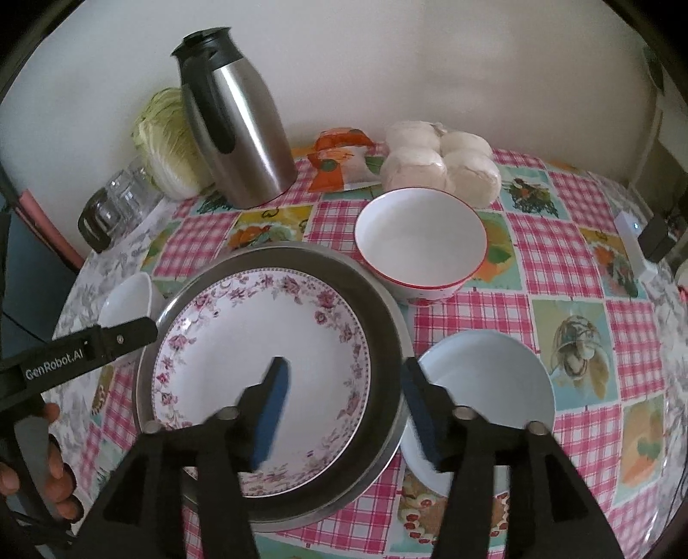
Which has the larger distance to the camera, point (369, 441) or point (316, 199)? point (316, 199)
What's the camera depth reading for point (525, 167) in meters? 0.316
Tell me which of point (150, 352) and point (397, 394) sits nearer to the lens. point (397, 394)
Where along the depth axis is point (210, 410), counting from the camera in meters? 0.181
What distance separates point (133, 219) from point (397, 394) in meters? 0.551
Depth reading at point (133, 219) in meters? 0.387
